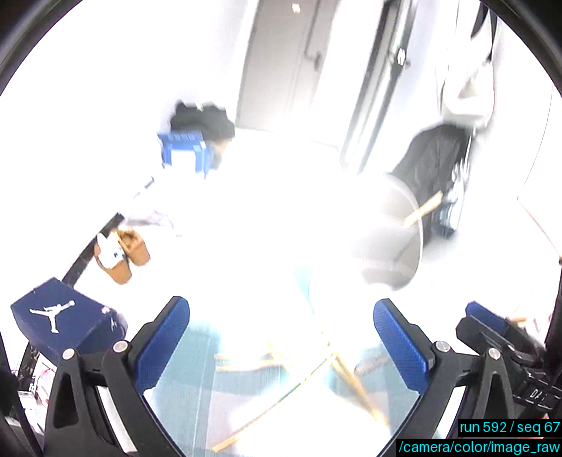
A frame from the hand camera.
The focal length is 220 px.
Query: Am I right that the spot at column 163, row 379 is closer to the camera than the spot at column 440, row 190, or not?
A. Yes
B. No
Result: A
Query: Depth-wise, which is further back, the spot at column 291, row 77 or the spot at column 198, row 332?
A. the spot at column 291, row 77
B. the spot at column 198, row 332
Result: A
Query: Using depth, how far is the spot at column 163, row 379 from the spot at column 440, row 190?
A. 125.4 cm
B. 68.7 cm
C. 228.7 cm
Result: B
